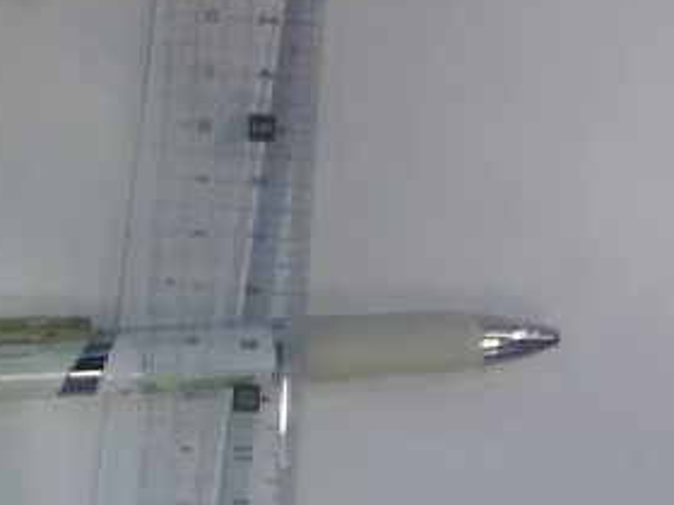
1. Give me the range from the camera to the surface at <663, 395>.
245 millimetres
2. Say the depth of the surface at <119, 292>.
222 millimetres
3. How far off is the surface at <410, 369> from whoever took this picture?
230 millimetres
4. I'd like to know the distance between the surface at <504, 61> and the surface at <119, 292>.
86 millimetres
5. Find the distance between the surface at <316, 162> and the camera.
228 millimetres
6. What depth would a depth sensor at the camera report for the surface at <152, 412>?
224 millimetres
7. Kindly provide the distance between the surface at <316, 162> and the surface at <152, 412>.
57 millimetres
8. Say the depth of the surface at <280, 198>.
227 millimetres
